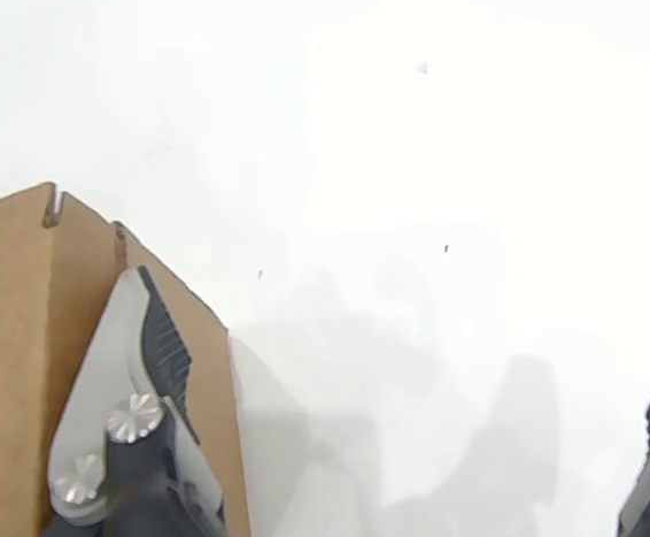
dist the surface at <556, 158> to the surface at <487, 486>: 15.7 cm
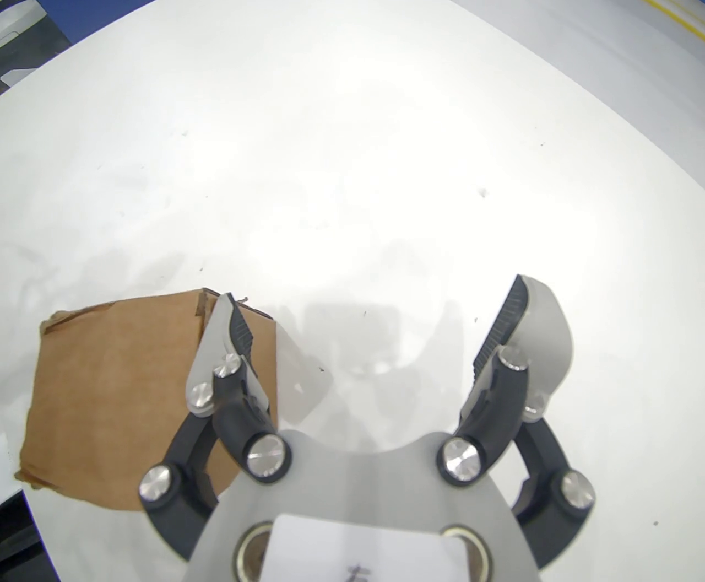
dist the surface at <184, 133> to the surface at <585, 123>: 39.0 cm
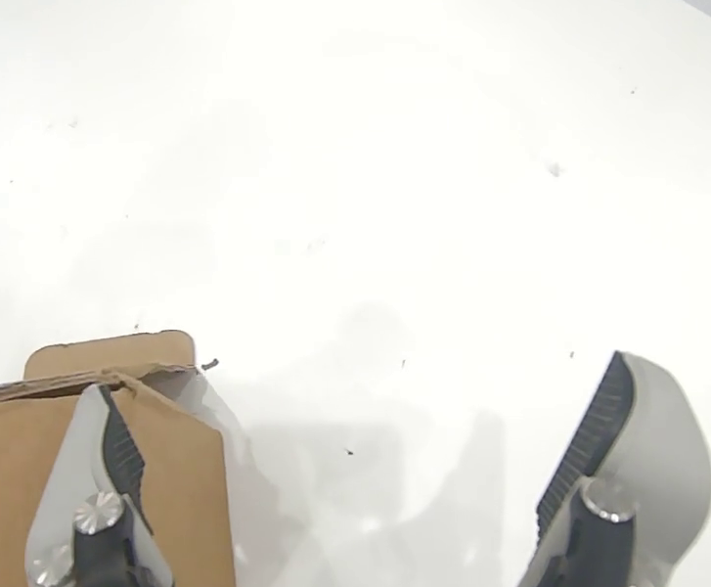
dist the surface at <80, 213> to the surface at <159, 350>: 10.1 cm
